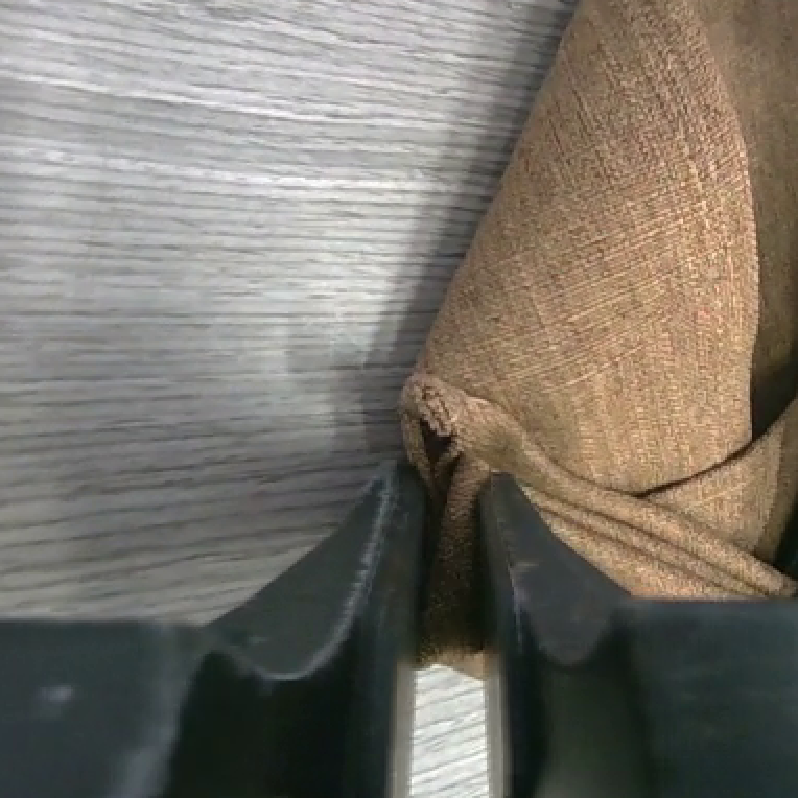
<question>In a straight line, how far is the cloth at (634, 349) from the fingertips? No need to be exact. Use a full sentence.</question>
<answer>From the end effector fingertips to the cloth at (634, 349) it is 0.04 m.</answer>
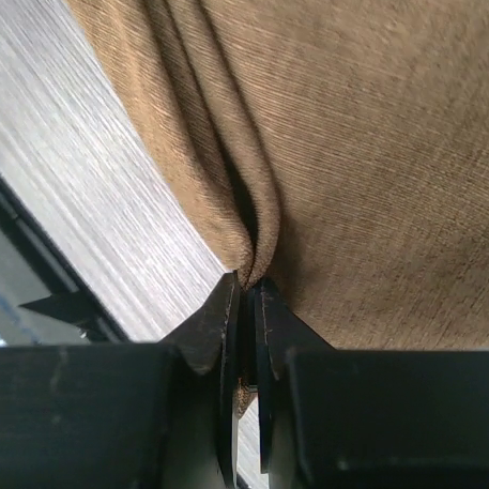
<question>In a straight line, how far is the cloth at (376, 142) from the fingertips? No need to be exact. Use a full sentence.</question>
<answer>From the end effector fingertips to the cloth at (376, 142) it is 0.07 m.</answer>
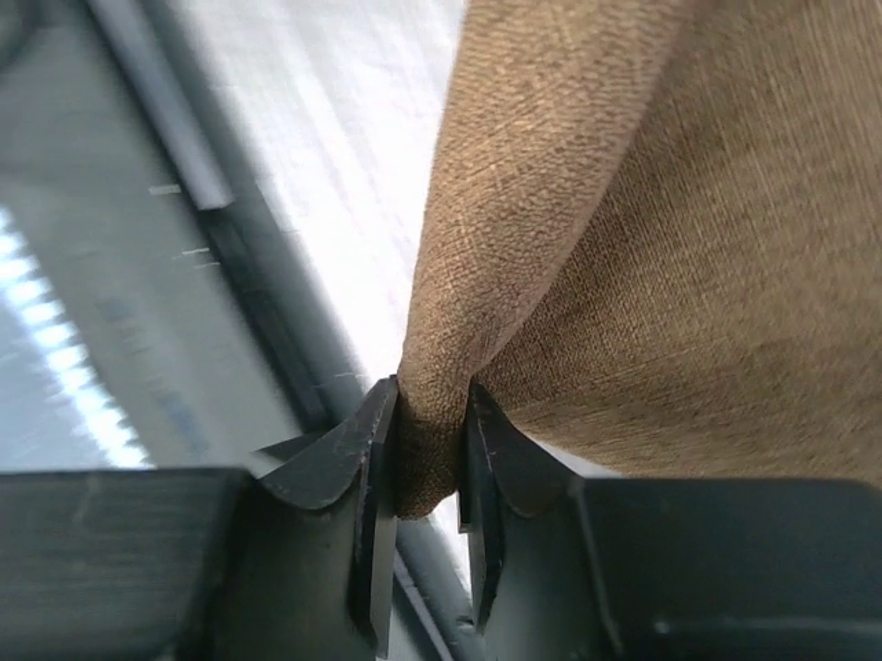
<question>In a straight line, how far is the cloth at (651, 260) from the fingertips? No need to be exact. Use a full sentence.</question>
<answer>From the end effector fingertips to the cloth at (651, 260) it is 0.07 m.</answer>
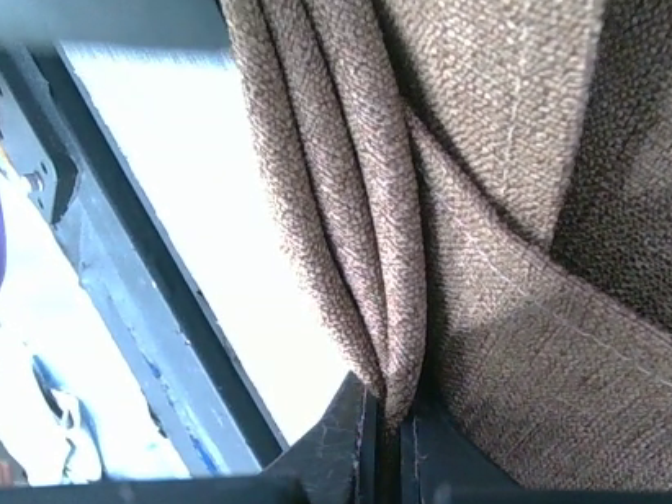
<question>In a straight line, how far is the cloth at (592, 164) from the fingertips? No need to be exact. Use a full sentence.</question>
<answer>From the end effector fingertips to the cloth at (592, 164) it is 0.08 m.</answer>
